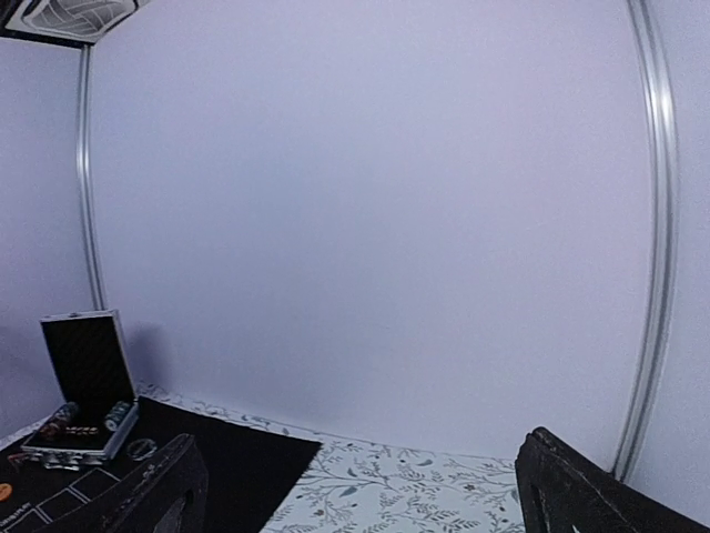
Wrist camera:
Compute the depth of the point at x=508, y=16 in camera coordinates. I need it in centimetres.
Answer: 41.8
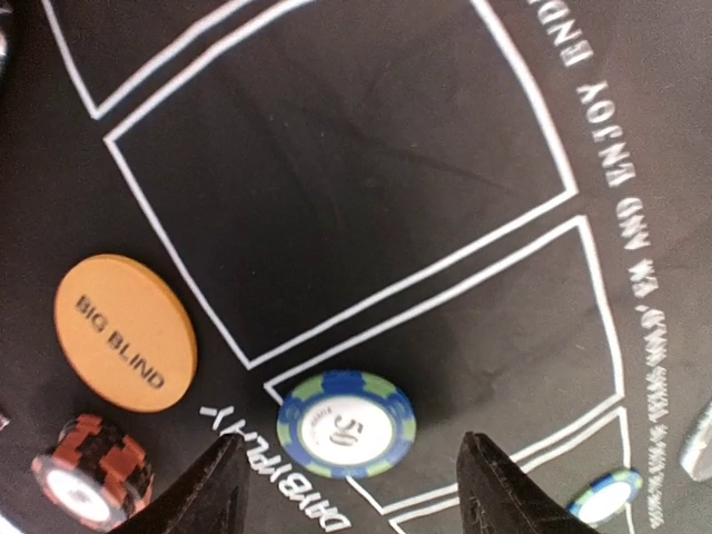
Compute the depth of the point at x=70, y=279 in camera coordinates. I need it in centimetres.
Answer: 8.8
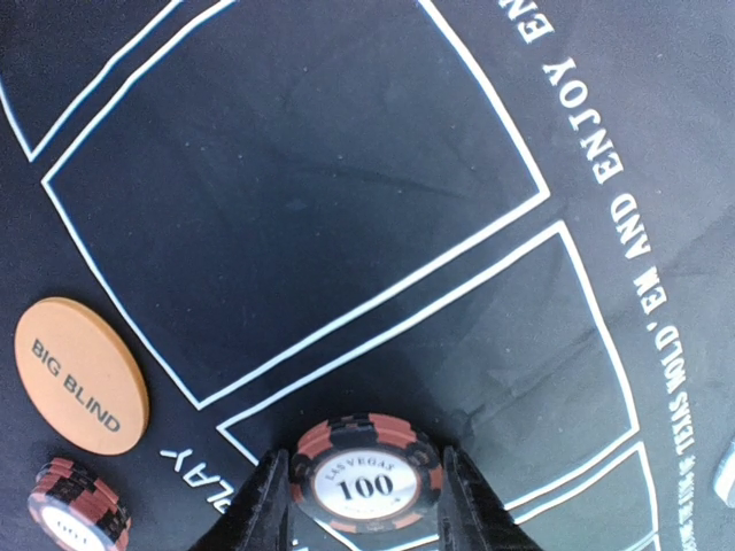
Compute the depth of the point at x=286, y=71 in camera coordinates. I need it in centimetres.
Answer: 6.8
